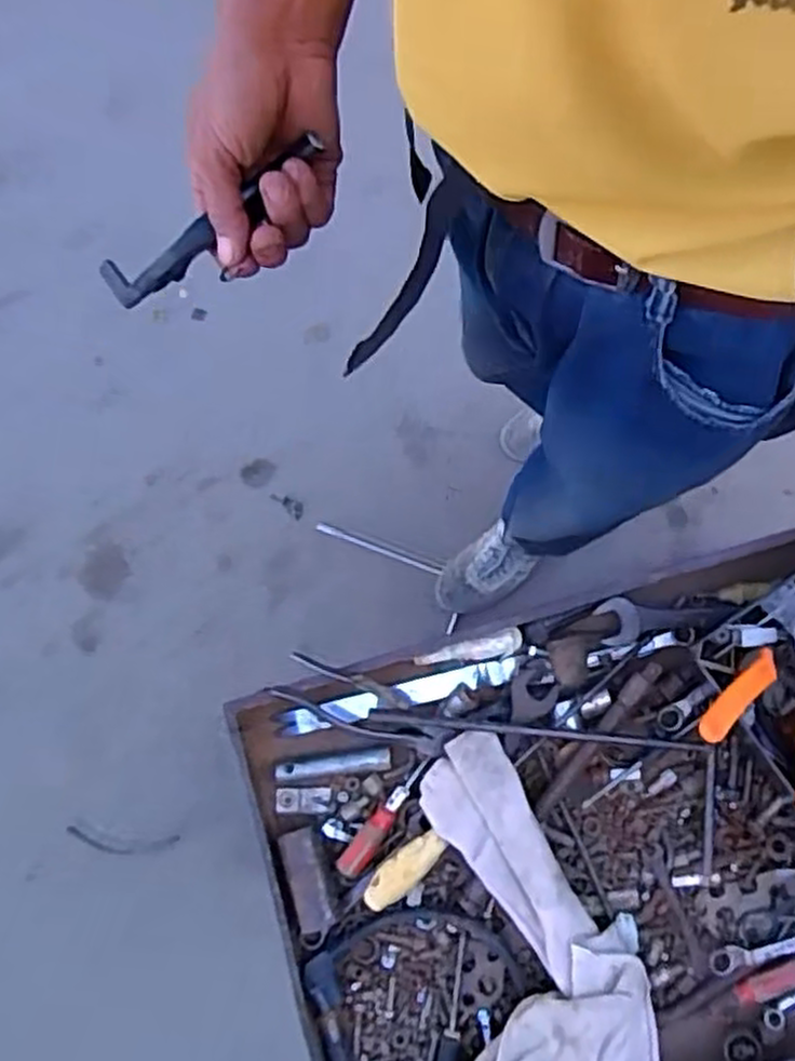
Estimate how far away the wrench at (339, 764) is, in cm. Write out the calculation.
Edges: (274, 772), (391, 758)
True size across the view ≈ 10.1 cm
Size in pixels = √((391 - 274)² + (772 - 758)²) = 118 px
Focal length ≈ 820 px
Depth = focal length × true size / size in pixels = 820 × 10.1 / 118 = 70.2 cm
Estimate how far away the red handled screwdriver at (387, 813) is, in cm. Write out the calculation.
Edges: (428, 762), (341, 875)
True size across the view ≈ 11.8 cm
Size in pixels = √((428 - 341)² + (875 - 762)²) = 143 px
Depth = focal length × true size / size in pixels = 820 × 11.8 / 143 = 67.7 cm
